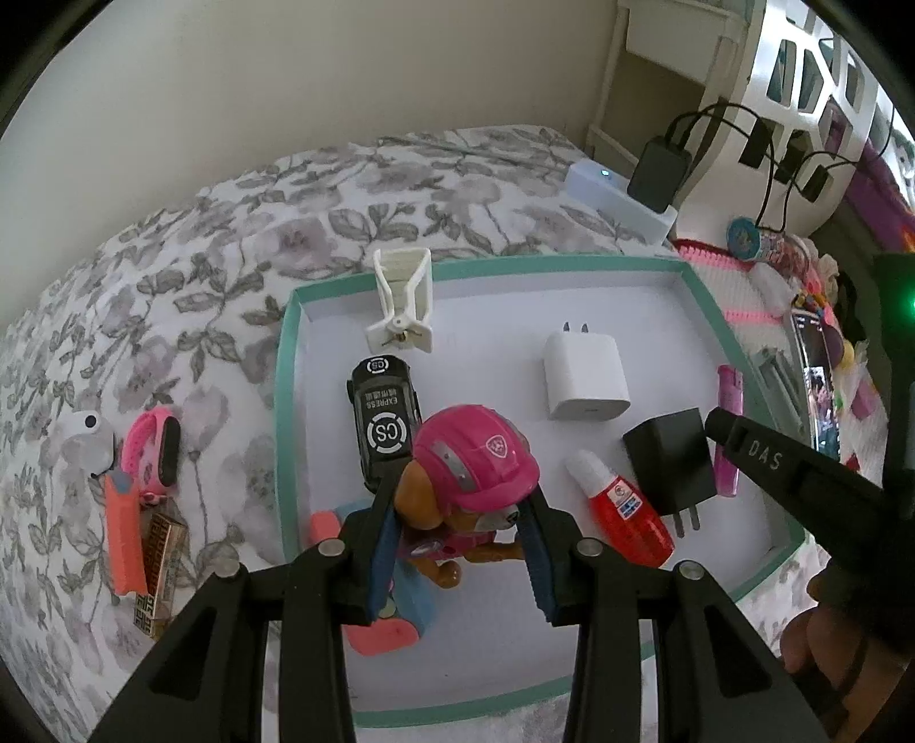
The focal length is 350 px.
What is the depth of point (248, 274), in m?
0.237
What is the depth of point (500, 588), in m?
0.152
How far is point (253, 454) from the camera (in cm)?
17.7
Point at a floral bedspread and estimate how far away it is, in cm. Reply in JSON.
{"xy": [200, 286], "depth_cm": 23.2}
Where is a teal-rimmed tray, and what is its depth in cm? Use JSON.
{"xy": [286, 366], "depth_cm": 17.5}
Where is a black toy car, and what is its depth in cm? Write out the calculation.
Pixel: (382, 420)
Endpoints: (355, 428), (421, 416)
Size in the image = sqrt((421 - 355)^2 + (428 - 416)^2) = 67 px
True size ≈ 3.2 cm
Distance from the camera = focal length * true size / size in the image = 350 * 3.2 / 67 = 16.7 cm
